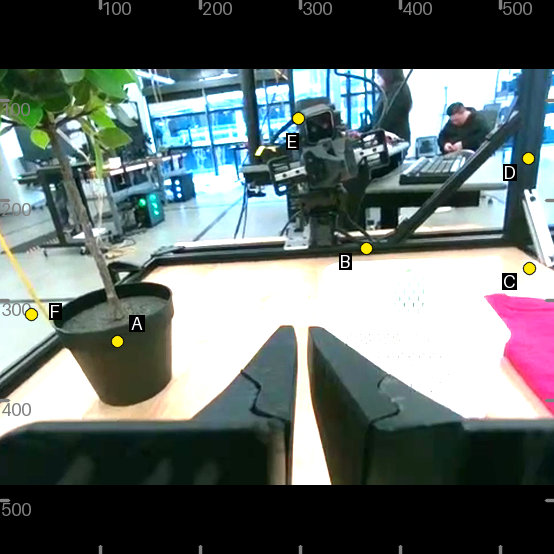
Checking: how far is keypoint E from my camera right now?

596 mm

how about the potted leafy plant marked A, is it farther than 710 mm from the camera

no

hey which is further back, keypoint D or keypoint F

keypoint F

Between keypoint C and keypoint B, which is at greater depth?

keypoint B

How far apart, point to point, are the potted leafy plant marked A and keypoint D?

720 mm

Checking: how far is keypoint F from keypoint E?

2792 mm

